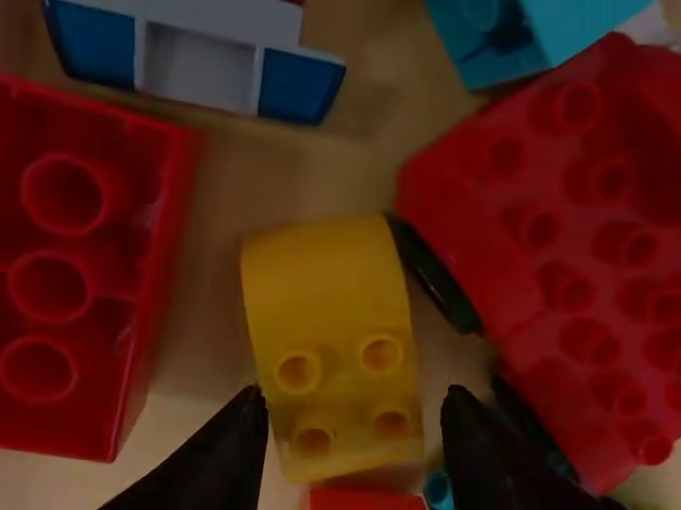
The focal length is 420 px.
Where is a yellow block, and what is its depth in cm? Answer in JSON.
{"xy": [330, 324], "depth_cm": 8.2}
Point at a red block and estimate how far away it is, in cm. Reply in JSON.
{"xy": [98, 175], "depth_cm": 6.9}
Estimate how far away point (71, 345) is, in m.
0.076
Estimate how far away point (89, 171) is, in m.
0.069
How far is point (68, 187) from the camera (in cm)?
7.2
